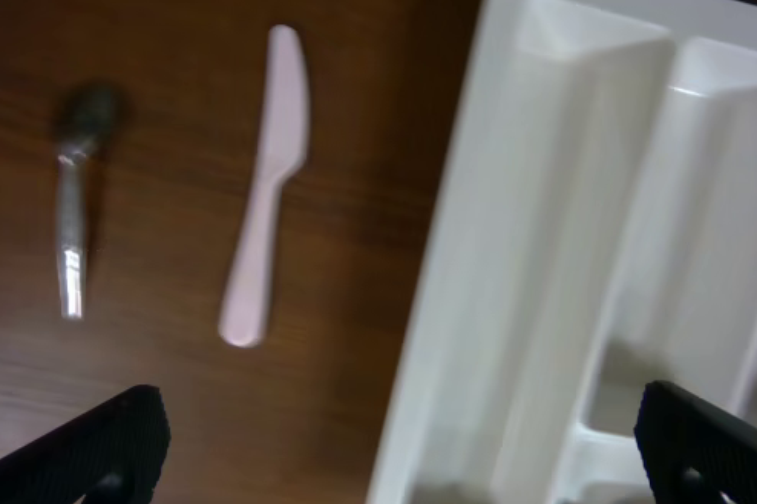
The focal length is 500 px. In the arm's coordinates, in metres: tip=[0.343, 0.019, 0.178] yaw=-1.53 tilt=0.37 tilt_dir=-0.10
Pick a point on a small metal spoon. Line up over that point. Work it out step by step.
Small metal spoon: at (72, 195)
Where the gripper would land: (386, 262)
Error right in the image ≈ -0.169 m
Error up in the image ≈ 0.037 m
Image right, in the arm's axes = (cos(yaw), sin(yaw)) = (cos(-1.53), sin(-1.53)) = (0.041, -0.999)
Image up, in the arm's axes = (-sin(yaw), cos(yaw)) = (0.999, 0.041)
Move = error right × image right + error up × image up = -0.169 × (0.041, -0.999) + 0.037 × (0.999, 0.041) = (0.030, 0.170) m
Target = tip + move = (0.343, 0.019) + (0.030, 0.170) = (0.373, 0.189) m
Distance to move = √(0.030² + 0.170²) = 0.173 m
Lined up before the move (within 0.02 m)? 0.173 ≥ 0.02, so no
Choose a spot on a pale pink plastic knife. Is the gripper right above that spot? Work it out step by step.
Pale pink plastic knife: at (265, 187)
Where the gripper would land: (386, 262)
Error right in the image ≈ -0.065 m
Error up in the image ≈ 0.042 m
Image right, in the arm's axes = (cos(yaw), sin(yaw)) = (cos(-1.53), sin(-1.53)) = (0.041, -0.999)
Image up, in the arm's axes = (-sin(yaw), cos(yaw)) = (0.999, 0.041)
Move = error right × image right + error up × image up = -0.065 × (0.041, -0.999) + 0.042 × (0.999, 0.041) = (0.039, 0.067) m
Target = tip + move = (0.343, 0.019) + (0.039, 0.067) = (0.382, 0.086) m
Distance to move = √(0.039² + 0.067²) = 0.078 m
Lined up (within 0.02 m)? 0.078 ≥ 0.02, so no
